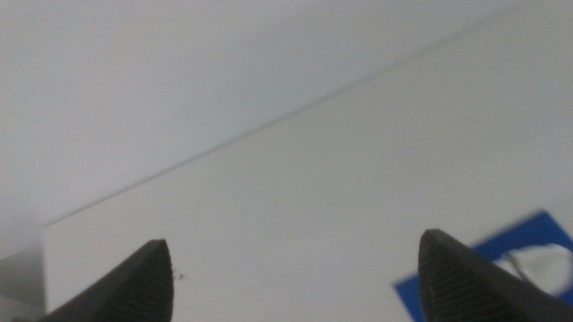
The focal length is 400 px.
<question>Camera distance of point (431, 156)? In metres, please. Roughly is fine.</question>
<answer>Somewhere near 0.56 m.</answer>
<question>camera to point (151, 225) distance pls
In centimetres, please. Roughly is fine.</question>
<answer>I'd estimate 57 cm.</answer>
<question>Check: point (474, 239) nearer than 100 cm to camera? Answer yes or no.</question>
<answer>yes</answer>
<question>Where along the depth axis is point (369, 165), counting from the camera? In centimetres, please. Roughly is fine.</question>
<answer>55 cm, roughly.</answer>
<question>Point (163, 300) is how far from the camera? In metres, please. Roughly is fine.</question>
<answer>Looks like 0.11 m.</answer>
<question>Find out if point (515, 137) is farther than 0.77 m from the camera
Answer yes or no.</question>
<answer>no</answer>
